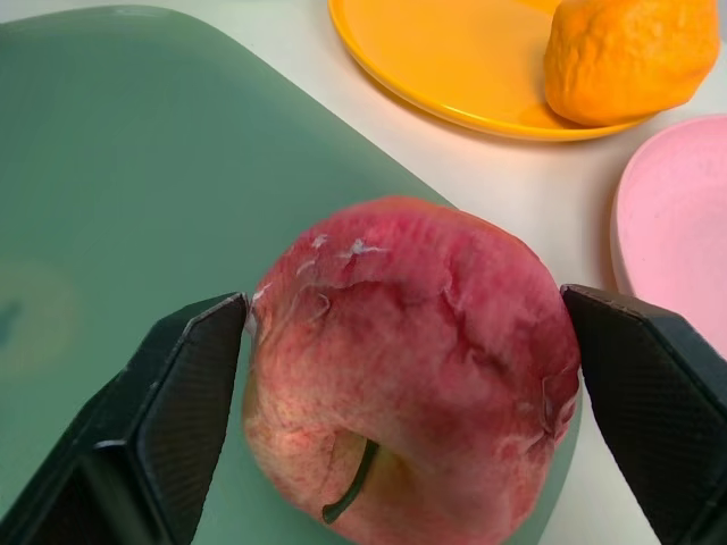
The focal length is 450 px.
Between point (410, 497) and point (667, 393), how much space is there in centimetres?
4.7

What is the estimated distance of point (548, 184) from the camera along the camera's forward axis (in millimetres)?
213

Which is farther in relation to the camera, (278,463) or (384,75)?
(384,75)

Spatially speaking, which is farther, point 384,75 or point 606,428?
point 384,75

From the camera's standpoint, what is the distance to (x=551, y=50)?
0.226 meters

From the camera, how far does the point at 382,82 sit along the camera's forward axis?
9.46 inches

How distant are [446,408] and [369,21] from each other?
26.6 centimetres

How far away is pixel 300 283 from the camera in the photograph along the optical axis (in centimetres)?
8.3

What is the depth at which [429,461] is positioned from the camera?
3.10 inches

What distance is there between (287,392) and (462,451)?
0.033m

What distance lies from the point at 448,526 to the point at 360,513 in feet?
0.058

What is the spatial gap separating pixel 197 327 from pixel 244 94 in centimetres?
18.7

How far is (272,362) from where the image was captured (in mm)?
86

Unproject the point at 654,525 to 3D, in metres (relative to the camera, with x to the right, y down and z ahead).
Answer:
(0.047, 0.040, 0.070)

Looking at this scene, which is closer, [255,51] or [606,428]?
[606,428]

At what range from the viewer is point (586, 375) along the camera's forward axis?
0.086 meters

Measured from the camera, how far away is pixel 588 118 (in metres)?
0.219

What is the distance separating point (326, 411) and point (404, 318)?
0.023m

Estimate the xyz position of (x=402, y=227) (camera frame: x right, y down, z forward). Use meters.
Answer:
(0.009, -0.008, 0.086)

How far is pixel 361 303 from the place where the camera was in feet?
0.270

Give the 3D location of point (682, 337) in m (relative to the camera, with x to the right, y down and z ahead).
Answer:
(0.050, 0.010, 0.068)
